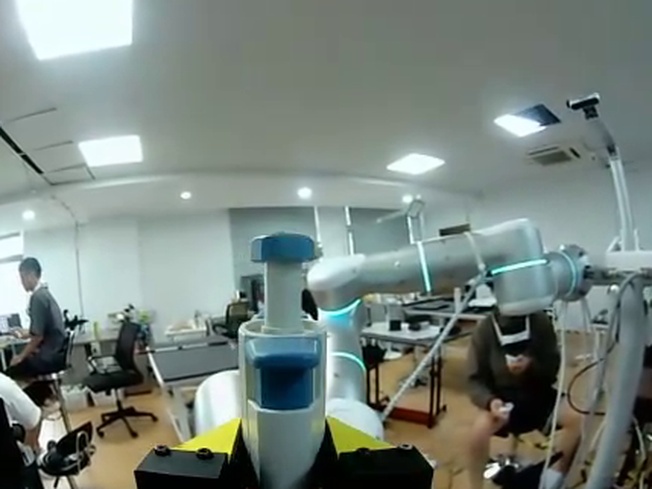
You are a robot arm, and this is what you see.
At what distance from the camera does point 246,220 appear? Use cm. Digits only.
556.0
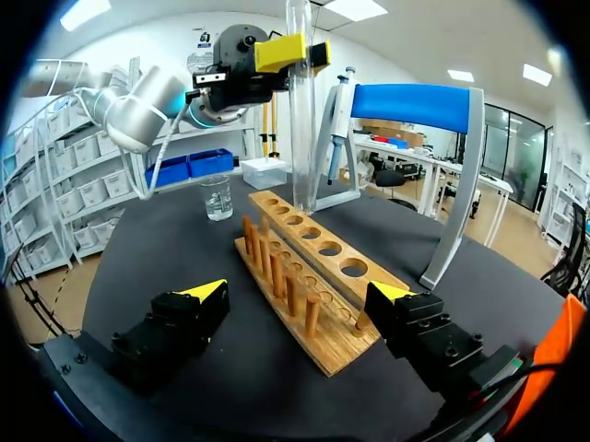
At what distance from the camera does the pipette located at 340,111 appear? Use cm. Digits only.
29.2
